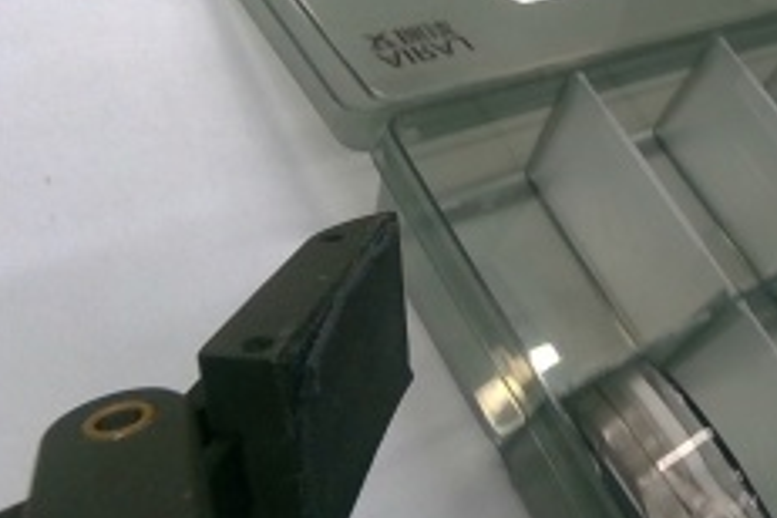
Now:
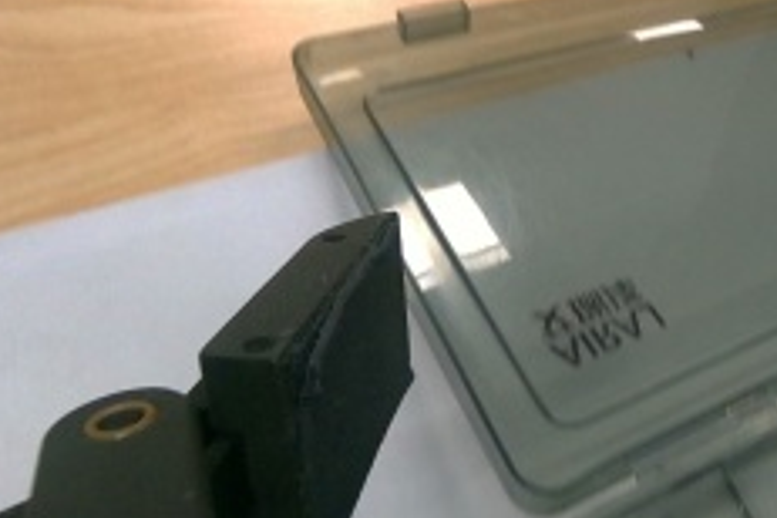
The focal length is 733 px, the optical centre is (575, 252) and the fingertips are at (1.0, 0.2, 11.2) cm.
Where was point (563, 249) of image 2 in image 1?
[391, 1]
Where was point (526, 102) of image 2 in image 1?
out of view
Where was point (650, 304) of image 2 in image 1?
[462, 37]
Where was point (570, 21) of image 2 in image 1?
out of view
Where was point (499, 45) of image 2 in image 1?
out of view
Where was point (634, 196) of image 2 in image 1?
out of view
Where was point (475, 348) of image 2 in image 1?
[313, 50]
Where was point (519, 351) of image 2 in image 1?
[349, 55]
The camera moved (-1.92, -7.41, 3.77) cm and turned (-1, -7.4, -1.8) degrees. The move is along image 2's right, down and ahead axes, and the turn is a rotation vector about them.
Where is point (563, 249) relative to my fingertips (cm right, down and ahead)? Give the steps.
In image 1: (391, 1)
Lens distortion: small
Without the rotation = (391, 1) rotated by (1, 7.4, 1.8) degrees = (496, -12)
Parallax in y = -12 - 249 = -261 px
Pixels from centre = -12 - 252 = -264 px
Depth = (focal length · move down - pixels from centre · move ahead) / parallax = (733 · (-7.41) - (-264) · 3.77) / (-261) = (-5431.53 - (-995.28)) / (-261) = -4436.25 / (-261) = 17.0 cm
Right of the camera = (x - centre x) · depth / focal length = (563 - 575) · 17.0 / 733 = -0.3 cm
Down from the camera = (y - centre y) · depth / focal length = (249 - 252) · 17.0 / 733 = -0.1 cm
From the fingertips = (right, down, depth) - fingertips = (-0.3, -0.1, 17.0) - (1.0, 0.2, 11.2) = (-1.3, -0.3, 5.8) cm
Between the fingers? no
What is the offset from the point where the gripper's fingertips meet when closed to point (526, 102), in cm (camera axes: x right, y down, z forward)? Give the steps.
In image 1: out of view, so can't triangulate
Depth ≈ 20.2 cm
Right of the camera = (x - centre x) · depth / focal length = (526 - 575) · 20.2 / 733 = -1.4 cm
Down from the camera = (y - centre y) · depth / focal length = (102 - 252) · 20.2 / 733 = -4.1 cm
From the fingertips = (right, down, depth) - fingertips = (-1.4, -4.1, 20.2) - (1.0, 0.2, 11.2) = (-2.4, -4.3, 9.0) cm
Between the fingers? no
